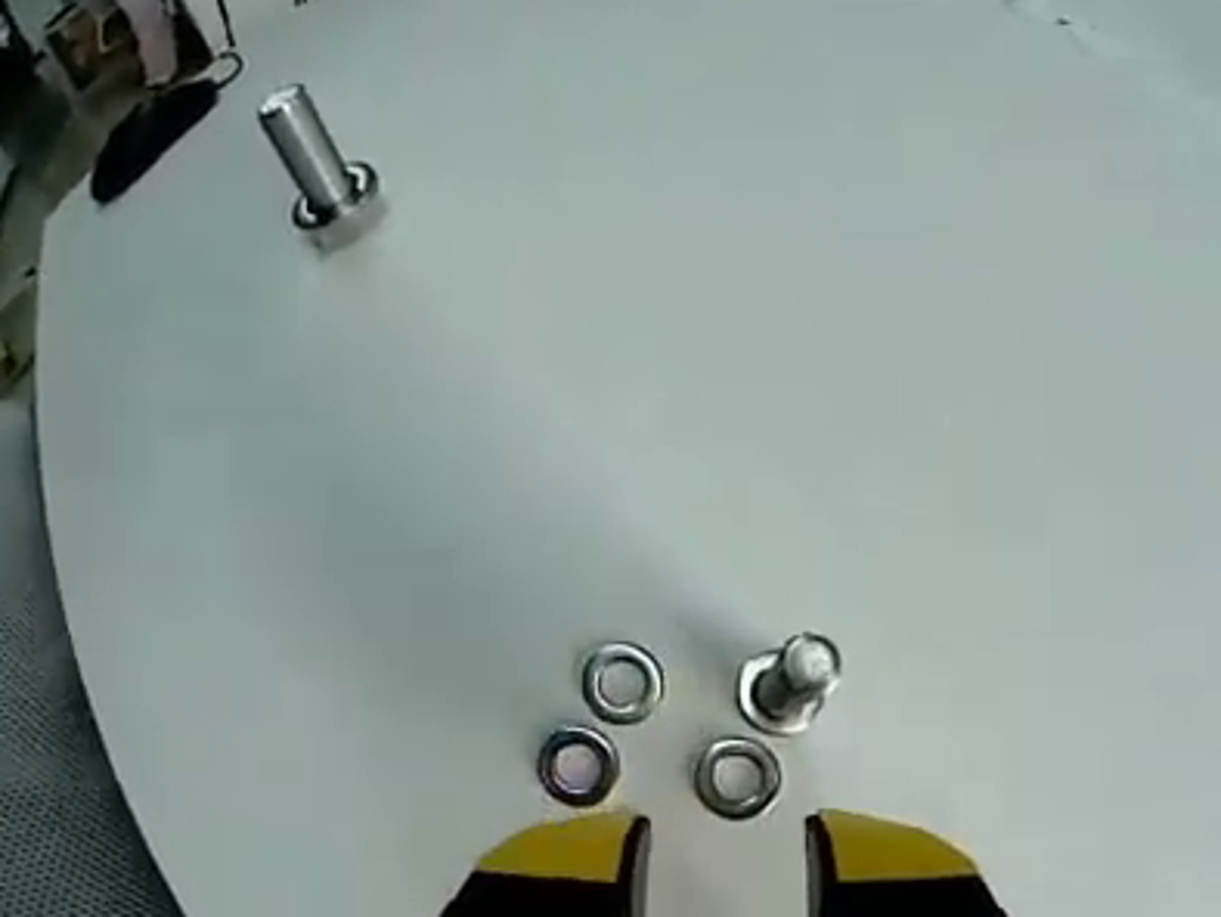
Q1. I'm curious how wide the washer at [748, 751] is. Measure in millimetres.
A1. 20 mm

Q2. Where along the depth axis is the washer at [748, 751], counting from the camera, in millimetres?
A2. 144 mm

